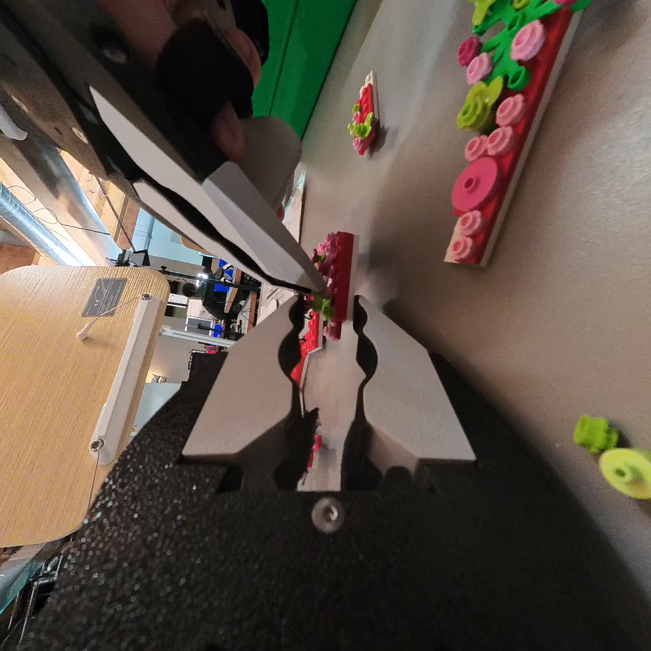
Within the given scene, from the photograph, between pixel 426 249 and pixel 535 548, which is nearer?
pixel 535 548

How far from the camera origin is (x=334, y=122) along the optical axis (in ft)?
0.86

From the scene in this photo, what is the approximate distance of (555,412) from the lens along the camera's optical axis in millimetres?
67

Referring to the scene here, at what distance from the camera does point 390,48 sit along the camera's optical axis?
178mm

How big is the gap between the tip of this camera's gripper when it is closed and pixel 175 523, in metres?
0.12

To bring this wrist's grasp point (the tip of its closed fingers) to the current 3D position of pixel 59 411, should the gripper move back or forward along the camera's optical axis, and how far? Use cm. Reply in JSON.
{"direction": "forward", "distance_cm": 15.4}

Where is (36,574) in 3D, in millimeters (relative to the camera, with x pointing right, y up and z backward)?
(-4321, -3723, -4078)

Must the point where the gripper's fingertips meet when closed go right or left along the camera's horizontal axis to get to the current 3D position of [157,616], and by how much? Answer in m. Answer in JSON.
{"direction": "left", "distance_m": 0.024}

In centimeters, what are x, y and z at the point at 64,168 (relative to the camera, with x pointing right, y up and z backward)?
(-281.3, 168.9, -294.1)

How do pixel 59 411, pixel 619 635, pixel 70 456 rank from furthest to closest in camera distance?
1. pixel 59 411
2. pixel 70 456
3. pixel 619 635

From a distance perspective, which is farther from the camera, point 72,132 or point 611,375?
point 72,132

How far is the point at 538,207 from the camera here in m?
0.08

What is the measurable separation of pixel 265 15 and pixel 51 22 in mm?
108

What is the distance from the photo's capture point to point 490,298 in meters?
0.09

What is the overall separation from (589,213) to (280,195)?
0.10 m

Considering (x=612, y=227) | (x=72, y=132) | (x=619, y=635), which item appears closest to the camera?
(x=619, y=635)

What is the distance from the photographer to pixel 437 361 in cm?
9.1

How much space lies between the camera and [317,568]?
0.04 m

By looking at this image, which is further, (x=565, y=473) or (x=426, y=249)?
(x=426, y=249)

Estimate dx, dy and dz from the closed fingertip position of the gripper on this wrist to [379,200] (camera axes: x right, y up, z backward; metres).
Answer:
(0.032, 0.060, -0.011)

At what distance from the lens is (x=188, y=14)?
11.7 centimetres

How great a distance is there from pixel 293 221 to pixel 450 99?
0.846 ft

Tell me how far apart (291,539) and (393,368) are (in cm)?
5.5

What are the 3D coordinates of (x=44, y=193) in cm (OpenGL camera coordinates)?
(-310.5, 146.5, -302.3)

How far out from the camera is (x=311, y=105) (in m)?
0.35

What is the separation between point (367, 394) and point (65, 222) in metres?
5.00

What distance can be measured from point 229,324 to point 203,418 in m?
3.91
